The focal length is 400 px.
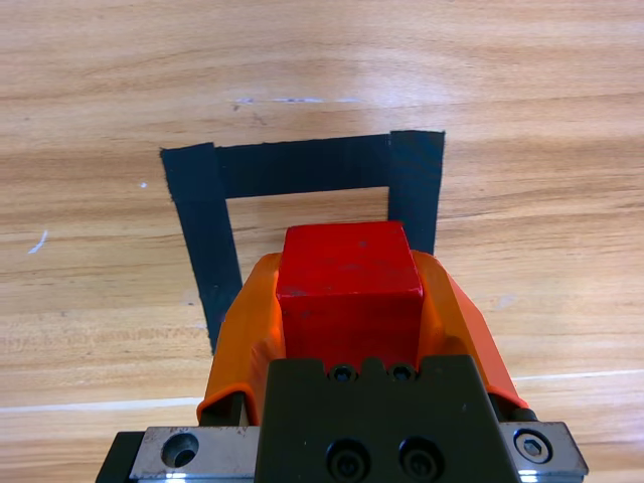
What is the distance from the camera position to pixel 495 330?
0.188 metres

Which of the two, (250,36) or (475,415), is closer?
(475,415)

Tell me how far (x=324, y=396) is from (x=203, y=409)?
0.030 m

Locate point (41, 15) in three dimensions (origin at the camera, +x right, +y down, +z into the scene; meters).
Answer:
(-0.086, -0.071, 0.121)

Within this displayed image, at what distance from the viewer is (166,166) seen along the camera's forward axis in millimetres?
145

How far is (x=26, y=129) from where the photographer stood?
0.450 feet

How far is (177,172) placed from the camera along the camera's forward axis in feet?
0.480

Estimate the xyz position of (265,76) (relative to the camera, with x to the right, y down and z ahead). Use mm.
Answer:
(-19, -56, 131)

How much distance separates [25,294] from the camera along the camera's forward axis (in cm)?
17.1

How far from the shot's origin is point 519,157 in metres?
0.147

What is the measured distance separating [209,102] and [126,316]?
0.106 meters

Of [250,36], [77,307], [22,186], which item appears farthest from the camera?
[77,307]

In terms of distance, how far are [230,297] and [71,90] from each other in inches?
3.83

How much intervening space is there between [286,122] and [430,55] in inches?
2.06

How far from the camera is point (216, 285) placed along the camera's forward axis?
17.1 cm

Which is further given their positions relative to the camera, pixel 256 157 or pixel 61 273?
pixel 61 273

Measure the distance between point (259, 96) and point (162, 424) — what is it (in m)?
0.183

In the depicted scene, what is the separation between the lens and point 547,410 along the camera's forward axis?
21.8 centimetres

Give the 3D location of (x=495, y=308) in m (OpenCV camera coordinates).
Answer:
(0.081, 0.030, 0.182)

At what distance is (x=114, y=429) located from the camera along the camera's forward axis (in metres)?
0.217

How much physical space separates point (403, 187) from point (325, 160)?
0.032 metres

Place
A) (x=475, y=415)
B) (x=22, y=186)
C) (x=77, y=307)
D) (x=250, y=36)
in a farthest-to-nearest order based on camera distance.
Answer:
(x=77, y=307), (x=22, y=186), (x=250, y=36), (x=475, y=415)

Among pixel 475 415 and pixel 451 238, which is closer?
pixel 475 415
